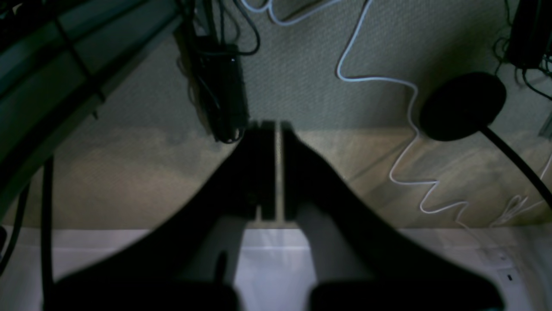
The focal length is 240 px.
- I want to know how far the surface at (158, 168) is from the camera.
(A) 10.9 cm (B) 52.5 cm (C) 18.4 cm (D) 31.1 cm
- (D)
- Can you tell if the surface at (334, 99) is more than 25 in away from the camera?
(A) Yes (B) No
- (B)
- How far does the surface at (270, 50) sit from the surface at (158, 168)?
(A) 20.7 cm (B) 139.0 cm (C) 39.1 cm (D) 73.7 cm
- (A)
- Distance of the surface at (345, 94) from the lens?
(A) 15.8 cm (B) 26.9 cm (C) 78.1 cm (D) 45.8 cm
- (B)
